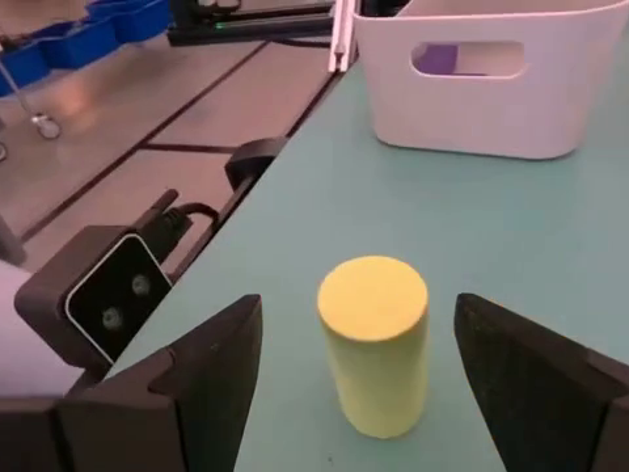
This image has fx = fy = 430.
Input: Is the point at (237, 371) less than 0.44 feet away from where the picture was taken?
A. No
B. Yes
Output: B
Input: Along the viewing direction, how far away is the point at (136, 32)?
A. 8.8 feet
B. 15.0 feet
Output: A
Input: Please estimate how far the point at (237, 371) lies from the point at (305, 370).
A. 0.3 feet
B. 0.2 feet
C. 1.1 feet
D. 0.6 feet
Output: A
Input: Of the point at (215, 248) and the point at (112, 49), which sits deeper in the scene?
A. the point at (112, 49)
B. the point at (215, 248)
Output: A
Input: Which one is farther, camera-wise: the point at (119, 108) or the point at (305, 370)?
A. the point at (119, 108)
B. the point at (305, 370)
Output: A
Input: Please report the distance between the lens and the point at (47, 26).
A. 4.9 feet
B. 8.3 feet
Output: B
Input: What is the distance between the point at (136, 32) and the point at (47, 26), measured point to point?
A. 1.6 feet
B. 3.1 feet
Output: A
